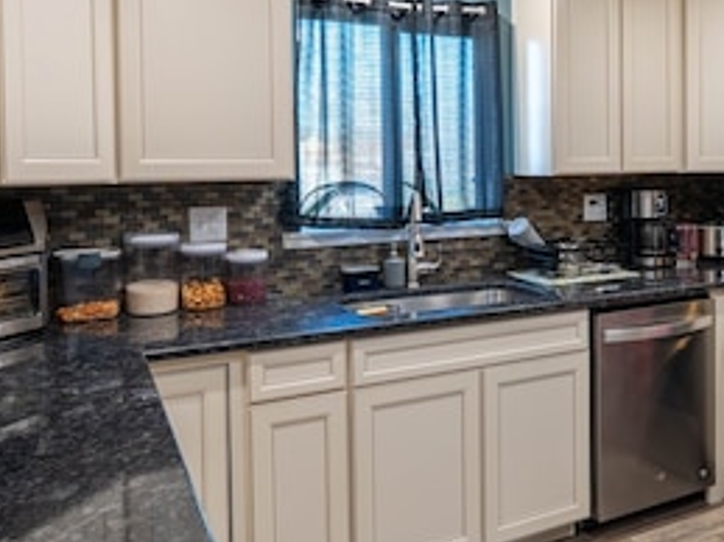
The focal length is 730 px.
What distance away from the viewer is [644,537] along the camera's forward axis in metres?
2.74

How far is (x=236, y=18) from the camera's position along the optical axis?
7.88 feet

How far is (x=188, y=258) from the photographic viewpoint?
273 cm

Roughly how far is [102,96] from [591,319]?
1.80m

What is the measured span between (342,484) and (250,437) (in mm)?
342

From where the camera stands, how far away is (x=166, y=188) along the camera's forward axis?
2694mm

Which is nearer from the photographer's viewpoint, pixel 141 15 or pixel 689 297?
pixel 141 15

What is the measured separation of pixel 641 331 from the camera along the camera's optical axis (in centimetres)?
268

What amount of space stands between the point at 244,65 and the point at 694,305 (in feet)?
6.31

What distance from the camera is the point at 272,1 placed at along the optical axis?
2.43 meters

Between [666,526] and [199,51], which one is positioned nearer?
[199,51]

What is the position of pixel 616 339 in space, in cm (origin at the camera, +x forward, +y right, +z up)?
(265, 96, -25)

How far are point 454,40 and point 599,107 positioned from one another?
696mm

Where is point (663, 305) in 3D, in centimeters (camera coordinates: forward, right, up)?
(272, 118, -13)

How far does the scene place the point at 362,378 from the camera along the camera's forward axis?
234cm

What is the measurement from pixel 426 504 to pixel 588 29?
1988 millimetres

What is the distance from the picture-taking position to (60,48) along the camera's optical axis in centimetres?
212

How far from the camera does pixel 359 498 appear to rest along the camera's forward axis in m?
2.39

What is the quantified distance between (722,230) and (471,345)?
1575mm

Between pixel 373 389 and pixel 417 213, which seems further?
pixel 417 213

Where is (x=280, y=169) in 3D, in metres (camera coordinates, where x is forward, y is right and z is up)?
(2.51, -0.26, 0.36)
